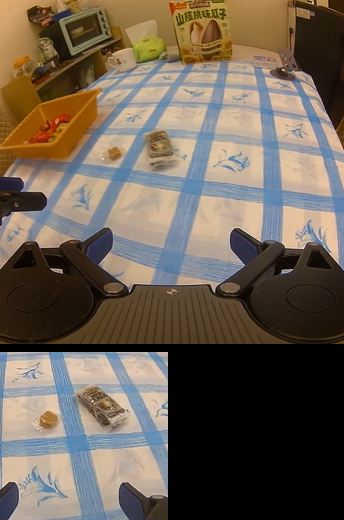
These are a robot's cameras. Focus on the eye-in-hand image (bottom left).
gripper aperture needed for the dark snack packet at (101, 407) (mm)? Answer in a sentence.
In reality, the dark snack packet at (101, 407) is 40 mm wide.
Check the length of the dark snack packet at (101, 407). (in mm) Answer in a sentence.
The object referred to as the dark snack packet at (101, 407) is roughly 80 mm long.
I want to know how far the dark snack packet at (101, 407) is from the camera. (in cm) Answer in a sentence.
The dark snack packet at (101, 407) has a depth from the camera of 33.0 cm.
